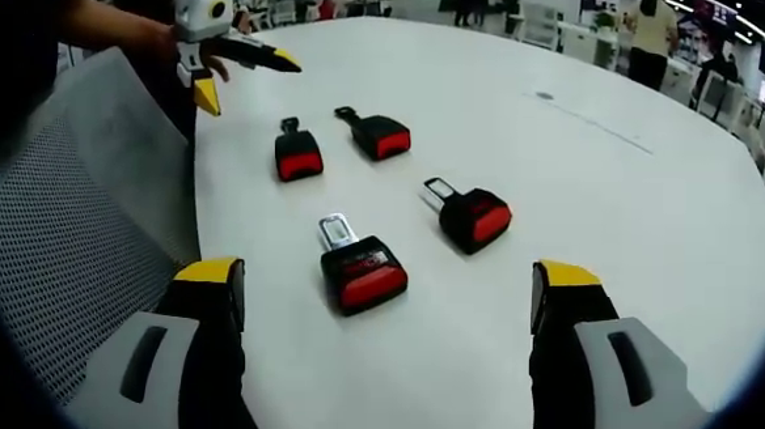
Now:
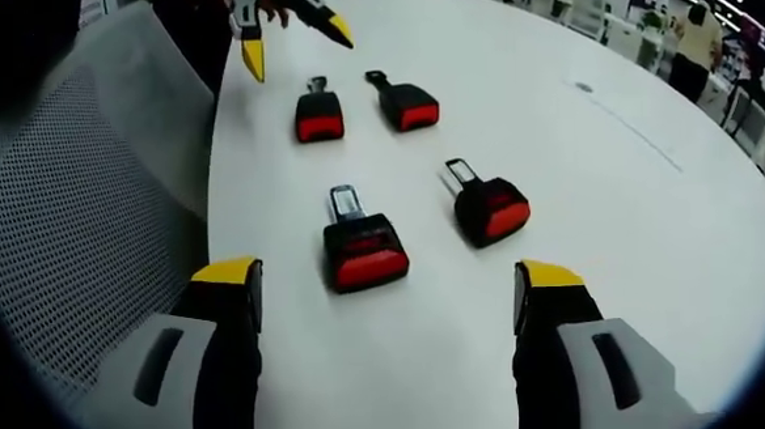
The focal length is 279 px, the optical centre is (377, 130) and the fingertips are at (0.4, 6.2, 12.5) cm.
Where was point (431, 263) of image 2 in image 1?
[427, 274]
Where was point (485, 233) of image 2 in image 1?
[472, 240]
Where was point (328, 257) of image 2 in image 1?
[329, 283]
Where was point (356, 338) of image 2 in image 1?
[367, 355]
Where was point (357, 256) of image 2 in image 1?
[358, 277]
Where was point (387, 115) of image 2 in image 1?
[361, 147]
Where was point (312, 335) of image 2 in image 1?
[326, 359]
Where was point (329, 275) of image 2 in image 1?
[333, 299]
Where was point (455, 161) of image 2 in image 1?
[433, 180]
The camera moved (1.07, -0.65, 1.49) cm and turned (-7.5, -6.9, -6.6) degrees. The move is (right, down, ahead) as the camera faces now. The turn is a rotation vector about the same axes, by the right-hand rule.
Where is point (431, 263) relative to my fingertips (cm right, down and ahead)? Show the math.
In image 1: (427, 274)
Lens distortion: too large to triangulate
Depth by eye ≈ 18.3 cm
Right of the camera ≈ 3.9 cm
Down from the camera ≈ 9.7 cm
From the fingertips = (right, down, depth) − fingertips = (3.9, 9.7, 18.3) − (0.4, 6.2, 12.5) = (3.5, 3.5, 5.8) cm
Between the fingers? no
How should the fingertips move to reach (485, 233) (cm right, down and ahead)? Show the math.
In image 1: (472, 240)
Lens distortion: noticeable, but triangulation still works here
Without the rotation = (472, 240) rotated by (7.5, 6.9, 6.6) degrees = (494, 216)
Disparity in y = 216 − 233 = -17 px
Pixels from centre = 216 − 130 = 86 px
Depth = (focal length × move down − pixels from centre × move ahead) ÷ disparity = (279 × (-0.65) − 86 × 1.49) ÷ (-17) = (-181.35 − 128.14) ÷ (-17) = -309.49 ÷ (-17) = 18.2 cm
Right of the camera ≈ 7.8 cm
Down from the camera ≈ 7.5 cm
From the fingertips = (right, down, depth) − fingertips = (7.8, 7.5, 18.2) − (0.4, 6.2, 12.5) = (7.4, 1.3, 5.7) cm
Between the fingers? no
